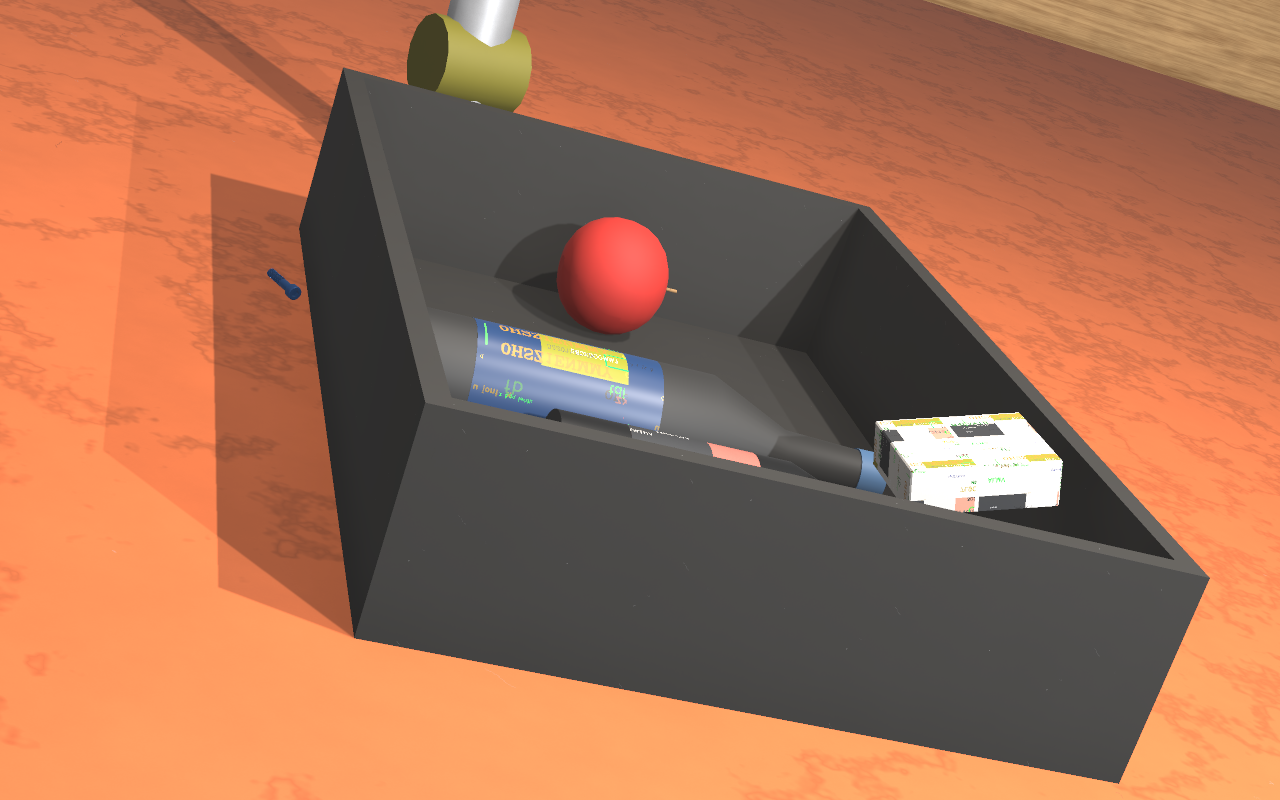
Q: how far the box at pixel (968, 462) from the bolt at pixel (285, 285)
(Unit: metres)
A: 0.48
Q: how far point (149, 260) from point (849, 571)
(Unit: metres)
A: 0.56
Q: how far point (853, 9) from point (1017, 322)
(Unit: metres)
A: 1.69
